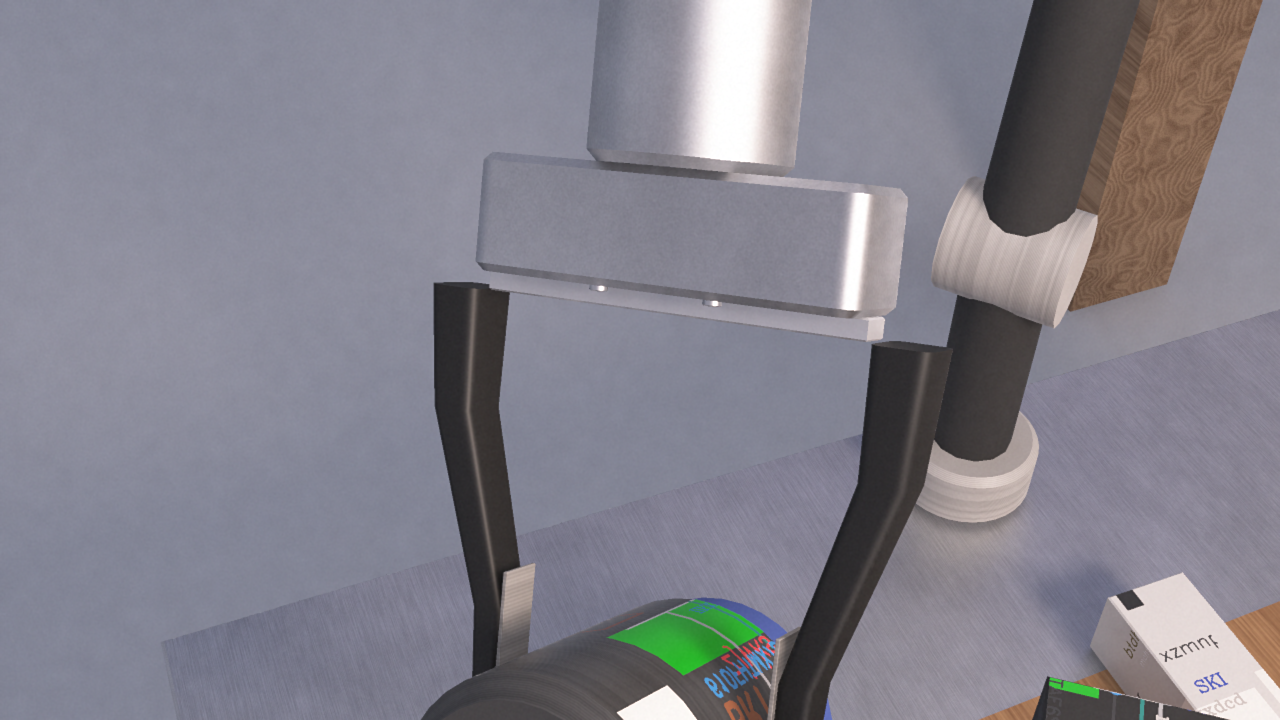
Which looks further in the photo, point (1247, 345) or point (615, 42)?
point (1247, 345)

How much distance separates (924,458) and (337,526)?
1444mm

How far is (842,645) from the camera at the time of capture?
0.388 metres

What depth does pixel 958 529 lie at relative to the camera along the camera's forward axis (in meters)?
0.796

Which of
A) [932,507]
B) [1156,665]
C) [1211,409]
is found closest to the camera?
[1156,665]

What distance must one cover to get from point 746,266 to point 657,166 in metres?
0.037

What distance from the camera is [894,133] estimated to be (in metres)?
2.346

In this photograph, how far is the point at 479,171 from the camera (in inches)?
88.84

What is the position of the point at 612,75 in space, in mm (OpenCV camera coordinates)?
(-7, -73, 382)

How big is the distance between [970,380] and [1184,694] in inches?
7.02

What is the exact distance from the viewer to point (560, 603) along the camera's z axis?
2.482 feet

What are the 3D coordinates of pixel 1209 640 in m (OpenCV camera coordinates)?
(0.265, 0.131, 0.696)

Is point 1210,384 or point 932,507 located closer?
point 932,507

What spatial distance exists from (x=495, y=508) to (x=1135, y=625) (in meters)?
0.390

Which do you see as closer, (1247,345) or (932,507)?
(932,507)

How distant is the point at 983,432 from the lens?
769mm

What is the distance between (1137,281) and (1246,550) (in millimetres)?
1330

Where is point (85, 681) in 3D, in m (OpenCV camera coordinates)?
(-0.588, 0.341, 1.586)

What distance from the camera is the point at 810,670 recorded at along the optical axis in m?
0.385

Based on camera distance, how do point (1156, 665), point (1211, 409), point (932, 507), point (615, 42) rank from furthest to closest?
point (1211, 409)
point (932, 507)
point (1156, 665)
point (615, 42)

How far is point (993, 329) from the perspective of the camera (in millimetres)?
723

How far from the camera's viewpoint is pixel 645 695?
0.377m

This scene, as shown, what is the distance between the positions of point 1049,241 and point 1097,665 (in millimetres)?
214
